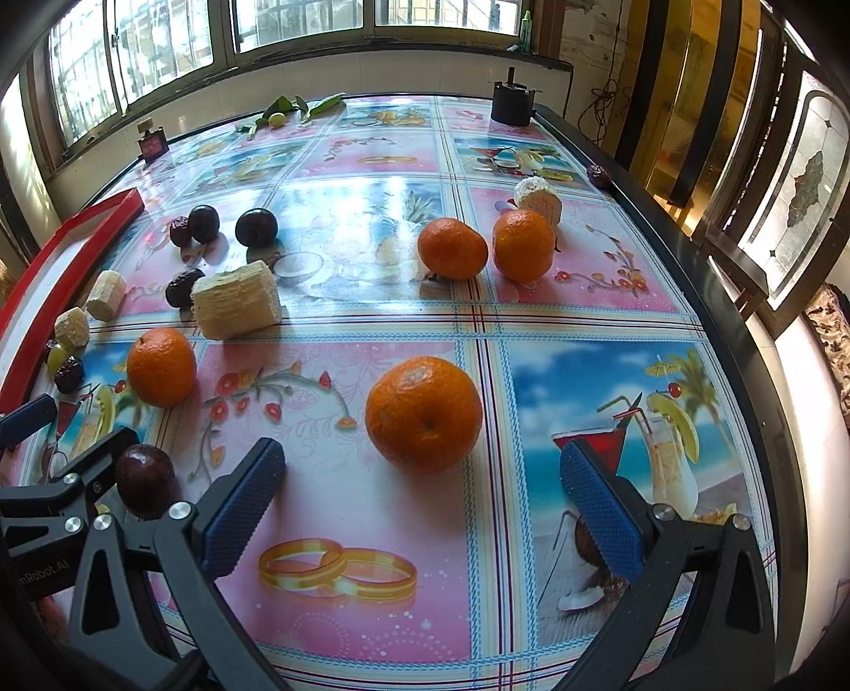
> For the orange at (x=423, y=409) and the small dark fruit at (x=178, y=291), whose distance to the camera is larger?
the small dark fruit
> How much is the width of the orange at (x=423, y=409)?
approximately 3.5 cm
> How distant is the small dark fruit at (x=178, y=291) from the orange at (x=423, y=409)?
approximately 15.1 cm
